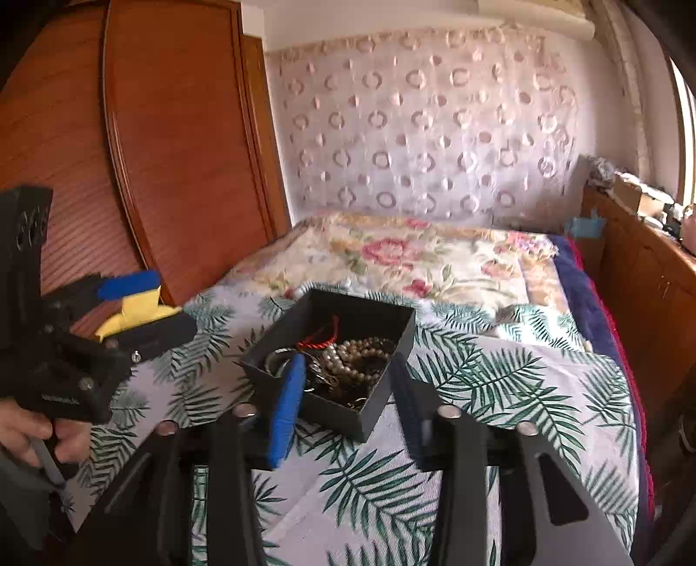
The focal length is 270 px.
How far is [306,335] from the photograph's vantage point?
0.31 m

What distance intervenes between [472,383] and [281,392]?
21.6 centimetres

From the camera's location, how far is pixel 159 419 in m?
0.23

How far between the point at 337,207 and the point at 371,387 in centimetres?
213.3

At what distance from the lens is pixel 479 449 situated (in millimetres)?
56

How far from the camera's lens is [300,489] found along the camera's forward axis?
0.17 meters

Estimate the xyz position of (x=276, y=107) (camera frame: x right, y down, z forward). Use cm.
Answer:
(-59.4, -157.9, 182.3)

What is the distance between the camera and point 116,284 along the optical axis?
0.15 m

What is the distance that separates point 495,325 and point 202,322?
654mm

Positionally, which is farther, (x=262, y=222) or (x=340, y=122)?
(x=340, y=122)

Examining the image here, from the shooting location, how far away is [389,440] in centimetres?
20.4

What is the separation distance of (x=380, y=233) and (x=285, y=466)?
1.20 metres

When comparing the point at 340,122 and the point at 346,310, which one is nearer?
the point at 346,310

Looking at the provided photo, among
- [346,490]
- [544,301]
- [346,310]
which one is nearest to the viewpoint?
[346,490]

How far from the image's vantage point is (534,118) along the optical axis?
119.0 cm

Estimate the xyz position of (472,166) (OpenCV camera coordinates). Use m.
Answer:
(0.895, -0.902, 1.612)

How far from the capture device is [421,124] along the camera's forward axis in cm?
157.9

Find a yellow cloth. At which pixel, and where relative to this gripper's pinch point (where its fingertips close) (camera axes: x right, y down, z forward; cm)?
(135, 314), offset (-53.5, 1.6, 39.2)
